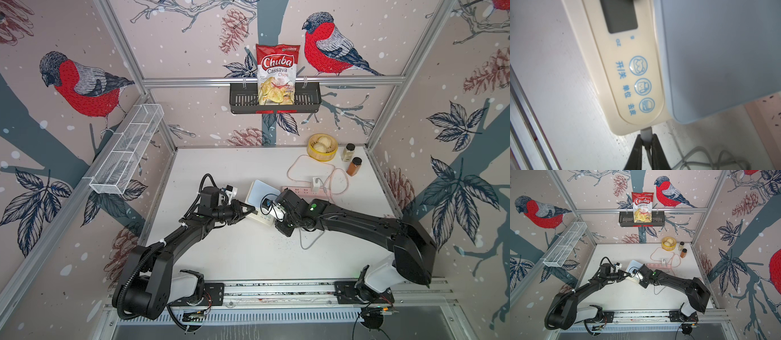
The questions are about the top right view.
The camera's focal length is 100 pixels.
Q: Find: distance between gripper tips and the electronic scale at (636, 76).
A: Roughly 6.4 centimetres.
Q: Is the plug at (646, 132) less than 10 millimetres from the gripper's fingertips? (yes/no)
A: No.
